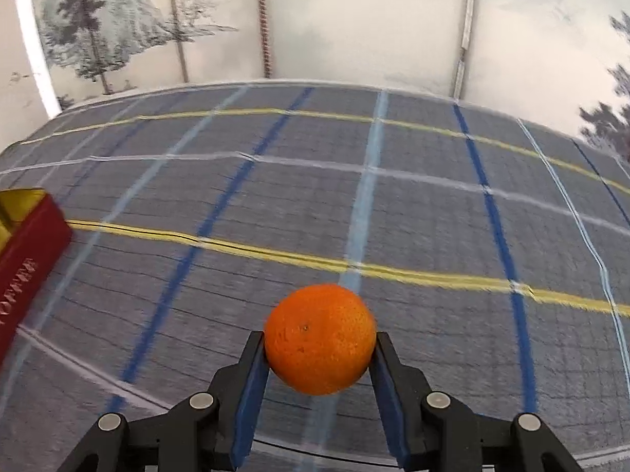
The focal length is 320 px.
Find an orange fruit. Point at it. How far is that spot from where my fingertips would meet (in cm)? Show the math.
Where the fingertips would meet: pixel (319, 347), depth ~ 12.9 cm
Orange fruit: pixel (321, 332), depth ~ 9.9 cm
Forward = object depth - fingertip depth = 9.9 - 12.9 = -3.0 cm
Right of the fingertips ~ 0.0 cm
Down from the fingertips ~ -1.4 cm
Total distance = sqrt(forward**2 + right**2 + down**2) = sqrt((-3.0)**2 + 0.0**2 + (-1.4)**2) = 3.3 cm
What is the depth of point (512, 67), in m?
0.52
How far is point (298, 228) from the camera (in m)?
0.21
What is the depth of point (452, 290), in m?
0.18
